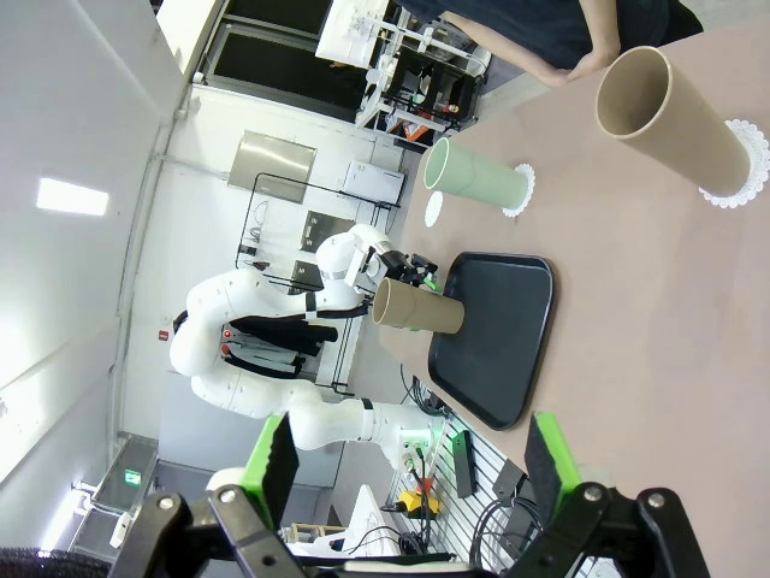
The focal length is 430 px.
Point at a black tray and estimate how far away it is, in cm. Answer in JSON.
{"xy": [485, 366], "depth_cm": 69.6}
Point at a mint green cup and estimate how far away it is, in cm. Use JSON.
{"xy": [458, 171], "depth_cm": 64.2}
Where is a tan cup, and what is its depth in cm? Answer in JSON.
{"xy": [640, 78], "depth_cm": 29.7}
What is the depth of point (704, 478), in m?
0.291
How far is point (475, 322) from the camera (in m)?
0.758
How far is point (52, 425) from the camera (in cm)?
255.8
